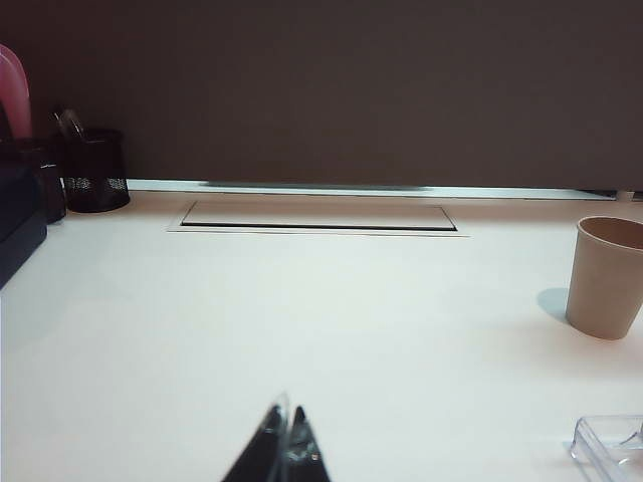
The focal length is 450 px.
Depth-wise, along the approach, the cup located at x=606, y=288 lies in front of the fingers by 25 cm.
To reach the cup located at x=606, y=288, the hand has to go right.
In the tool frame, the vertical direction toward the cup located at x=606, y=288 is down.
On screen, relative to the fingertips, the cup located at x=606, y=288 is higher.
